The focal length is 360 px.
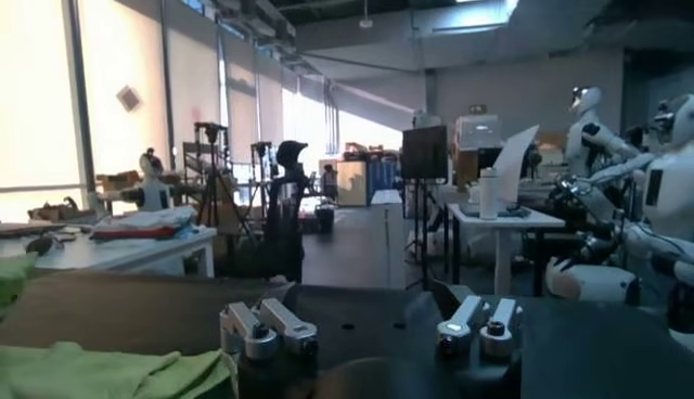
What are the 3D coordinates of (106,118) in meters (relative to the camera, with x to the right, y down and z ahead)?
(-2.825, -1.017, 4.124)

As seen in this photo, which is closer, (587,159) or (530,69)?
(587,159)

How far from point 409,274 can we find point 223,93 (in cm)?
447.6

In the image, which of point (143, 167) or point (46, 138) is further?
point (46, 138)

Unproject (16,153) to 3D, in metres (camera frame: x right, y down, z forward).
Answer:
(-3.110, -0.493, 3.313)

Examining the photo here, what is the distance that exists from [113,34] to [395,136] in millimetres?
4891

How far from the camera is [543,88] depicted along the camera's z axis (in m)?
7.035

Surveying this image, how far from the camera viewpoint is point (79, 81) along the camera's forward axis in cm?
379.3

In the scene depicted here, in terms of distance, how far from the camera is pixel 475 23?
6.056 m

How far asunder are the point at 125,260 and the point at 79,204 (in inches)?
144.51

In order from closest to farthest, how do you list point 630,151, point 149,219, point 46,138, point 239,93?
point 149,219 < point 630,151 < point 46,138 < point 239,93

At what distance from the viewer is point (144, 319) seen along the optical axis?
572mm

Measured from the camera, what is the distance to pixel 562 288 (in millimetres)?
2508

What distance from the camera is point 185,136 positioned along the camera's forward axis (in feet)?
17.222

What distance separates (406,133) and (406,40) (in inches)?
194.67

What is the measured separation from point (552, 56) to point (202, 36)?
6448 millimetres

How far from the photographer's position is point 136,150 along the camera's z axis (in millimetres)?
4518

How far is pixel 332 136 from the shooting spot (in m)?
7.230

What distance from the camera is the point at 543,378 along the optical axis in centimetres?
39.2

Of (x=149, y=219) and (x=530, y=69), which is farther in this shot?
(x=530, y=69)

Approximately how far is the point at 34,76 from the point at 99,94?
64.3 centimetres

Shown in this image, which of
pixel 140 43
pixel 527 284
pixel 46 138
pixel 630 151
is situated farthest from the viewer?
pixel 140 43

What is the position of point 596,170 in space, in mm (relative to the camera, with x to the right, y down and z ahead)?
(1792, -257, 2567)
